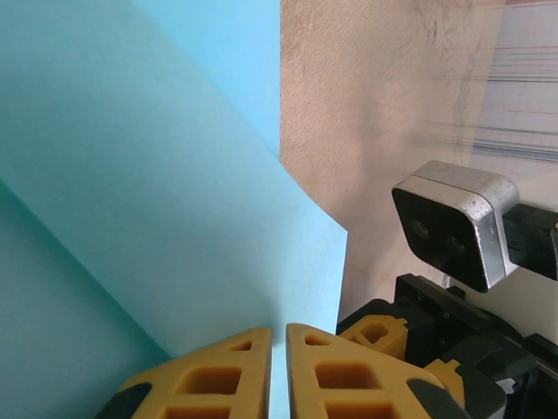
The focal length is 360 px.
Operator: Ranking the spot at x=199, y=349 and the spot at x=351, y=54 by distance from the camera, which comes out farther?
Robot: The spot at x=351, y=54.
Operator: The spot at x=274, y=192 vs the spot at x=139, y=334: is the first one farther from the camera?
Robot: Yes.
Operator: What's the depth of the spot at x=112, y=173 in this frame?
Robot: 6.0 centimetres.
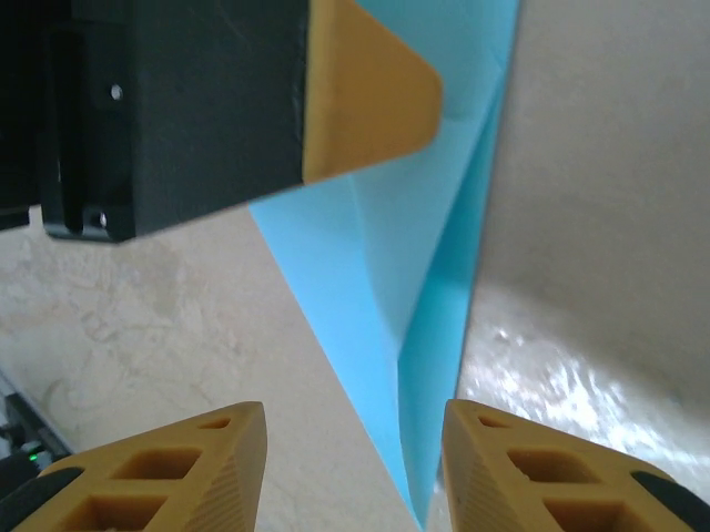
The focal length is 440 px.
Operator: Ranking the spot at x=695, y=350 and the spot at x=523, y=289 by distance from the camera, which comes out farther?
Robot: The spot at x=523, y=289.
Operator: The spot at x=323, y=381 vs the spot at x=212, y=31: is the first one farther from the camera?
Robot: Yes.
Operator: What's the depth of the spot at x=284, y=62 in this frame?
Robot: 7.7 centimetres.
